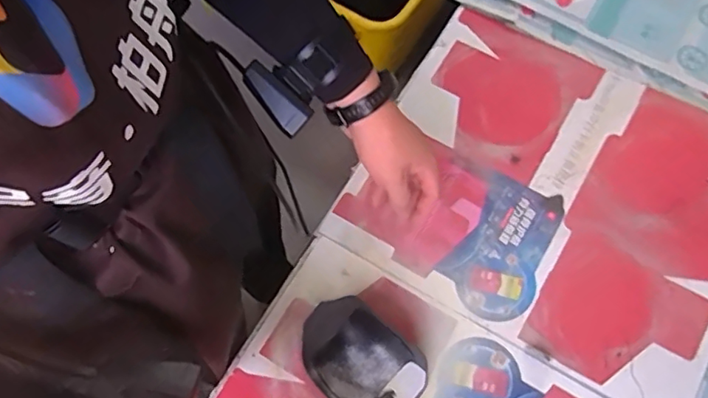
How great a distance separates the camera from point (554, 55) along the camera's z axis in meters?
0.797

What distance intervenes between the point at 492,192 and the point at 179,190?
0.429m

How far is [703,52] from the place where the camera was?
798mm

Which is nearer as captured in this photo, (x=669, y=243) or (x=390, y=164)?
(x=390, y=164)

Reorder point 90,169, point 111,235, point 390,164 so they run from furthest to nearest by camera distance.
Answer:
point 390,164
point 111,235
point 90,169

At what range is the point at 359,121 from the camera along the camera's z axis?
0.516 meters

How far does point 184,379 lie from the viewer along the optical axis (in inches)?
16.32

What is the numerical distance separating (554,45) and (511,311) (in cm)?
38.6

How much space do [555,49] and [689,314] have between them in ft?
1.268

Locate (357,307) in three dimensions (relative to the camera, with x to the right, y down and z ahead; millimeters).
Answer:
(4, 125, 623)

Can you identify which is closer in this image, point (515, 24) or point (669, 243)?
point (669, 243)

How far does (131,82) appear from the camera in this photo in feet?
1.004

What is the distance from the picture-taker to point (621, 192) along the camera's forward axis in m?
0.717

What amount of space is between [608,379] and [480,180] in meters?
0.277

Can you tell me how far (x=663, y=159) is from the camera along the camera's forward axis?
29.15 inches

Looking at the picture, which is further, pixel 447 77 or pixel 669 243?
pixel 447 77

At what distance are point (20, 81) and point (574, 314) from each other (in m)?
0.610

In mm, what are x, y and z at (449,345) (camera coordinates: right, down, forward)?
(110, 171, 635)

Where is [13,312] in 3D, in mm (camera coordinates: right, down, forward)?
(-243, 81, 382)

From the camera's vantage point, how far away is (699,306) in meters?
0.662

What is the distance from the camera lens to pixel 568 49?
803 mm

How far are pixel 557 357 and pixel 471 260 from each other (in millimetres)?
148

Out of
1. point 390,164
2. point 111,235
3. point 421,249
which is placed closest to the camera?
point 111,235
